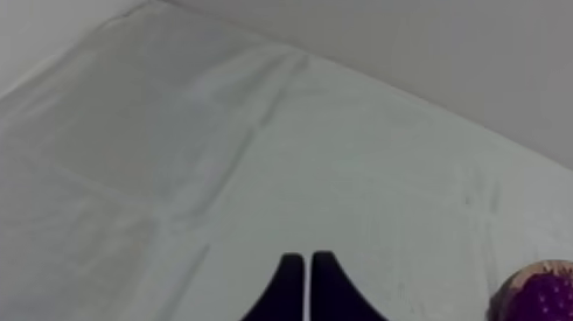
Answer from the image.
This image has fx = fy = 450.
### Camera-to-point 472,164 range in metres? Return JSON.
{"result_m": 0.579}

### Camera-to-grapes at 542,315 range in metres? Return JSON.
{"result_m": 0.336}

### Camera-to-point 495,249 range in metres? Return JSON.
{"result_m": 0.459}

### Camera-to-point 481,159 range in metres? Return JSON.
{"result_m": 0.596}

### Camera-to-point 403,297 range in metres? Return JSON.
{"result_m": 0.374}

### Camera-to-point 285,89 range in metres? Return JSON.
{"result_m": 0.570}

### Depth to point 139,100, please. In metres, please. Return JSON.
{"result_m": 0.474}

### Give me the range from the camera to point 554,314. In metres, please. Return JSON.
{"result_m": 0.335}

